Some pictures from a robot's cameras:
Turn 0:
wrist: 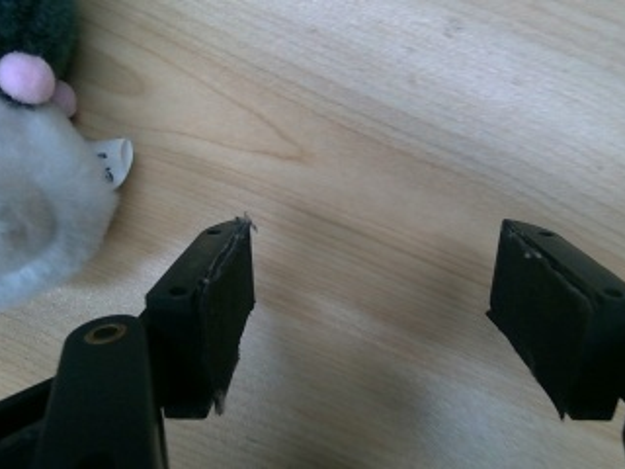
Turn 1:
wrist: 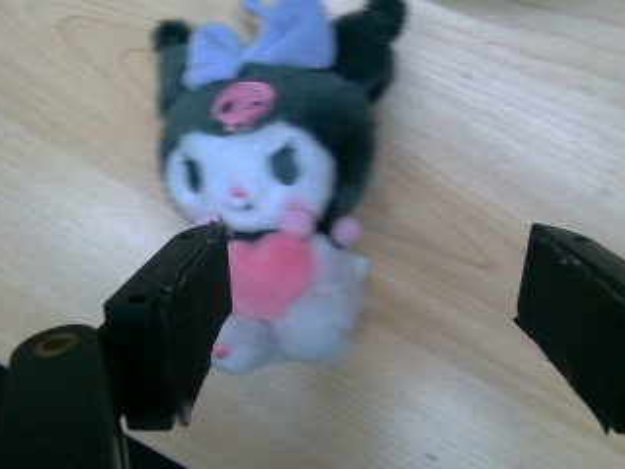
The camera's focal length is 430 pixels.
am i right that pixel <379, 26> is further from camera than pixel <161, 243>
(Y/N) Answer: N
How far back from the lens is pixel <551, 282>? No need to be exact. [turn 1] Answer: 85 mm
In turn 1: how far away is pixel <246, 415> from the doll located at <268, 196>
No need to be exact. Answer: 100 mm
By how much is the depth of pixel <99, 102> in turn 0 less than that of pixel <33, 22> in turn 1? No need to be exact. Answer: 62 mm
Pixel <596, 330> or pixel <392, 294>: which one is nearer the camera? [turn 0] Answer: pixel <596, 330>
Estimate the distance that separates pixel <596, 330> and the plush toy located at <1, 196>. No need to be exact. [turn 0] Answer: 105 mm
